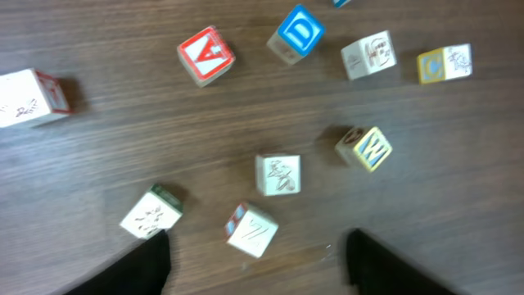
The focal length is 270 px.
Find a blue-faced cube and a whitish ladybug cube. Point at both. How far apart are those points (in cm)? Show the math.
Blue-faced cube: pixel (293, 40), depth ≈ 20.4 cm
Whitish ladybug cube: pixel (206, 56), depth ≈ 19.3 cm
Difference in the image plane ≈ 6.6 cm
Depth difference = 20.4 - 19.3 = 1.1 cm
Total distance = √(difference in the image plane² + depth difference²) = √(6.6² + 1.1²) = 6.7 cm
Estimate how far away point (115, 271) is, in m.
0.062
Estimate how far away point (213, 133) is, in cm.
22.6
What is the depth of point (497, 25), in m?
0.289
